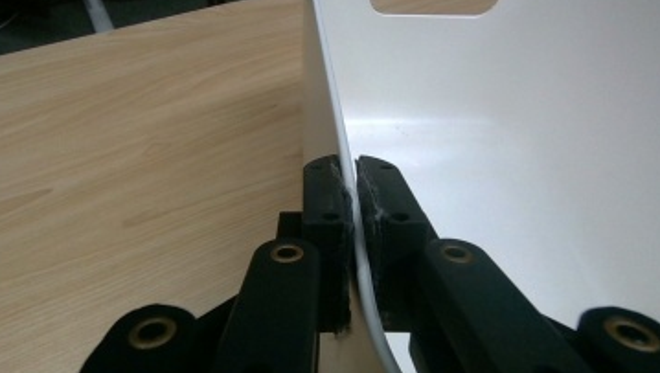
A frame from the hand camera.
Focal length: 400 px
Q: Is it the case that the surface at (x=39, y=142) lies farther from the camera than the surface at (x=85, y=13)? (Y/N)
A: N
Q: In this picture, how far from the camera is the surface at (x=532, y=232)? Answer in a sentence.
A: I'd estimate 10.1 inches.
Q: Can you tell if the surface at (x=534, y=26) is more than 20 inches away from the camera? (Y/N)
A: N
